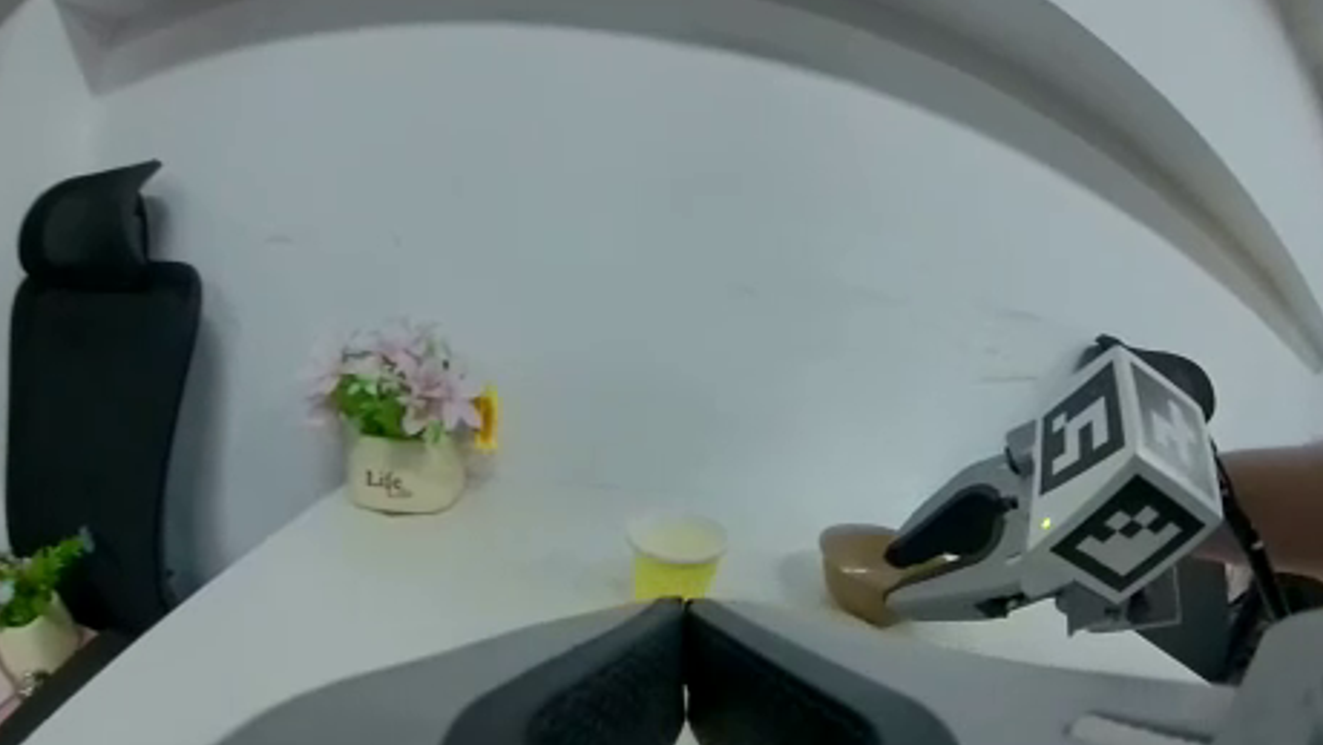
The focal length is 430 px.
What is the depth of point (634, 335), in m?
0.52
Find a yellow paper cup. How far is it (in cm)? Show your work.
Location: (677, 553)
Edges: (635, 558), (724, 553)
Apparent size = sqrt((724 - 635)^2 + (558 - 553)^2) = 89 px
True size ≈ 6.0 cm
Distance = focal length * true size / apparent size = 430 * 6.0 / 89 = 29.0 cm
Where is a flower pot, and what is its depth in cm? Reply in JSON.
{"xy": [398, 476], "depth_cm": 38.9}
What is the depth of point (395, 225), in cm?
45.5
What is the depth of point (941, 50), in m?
0.51
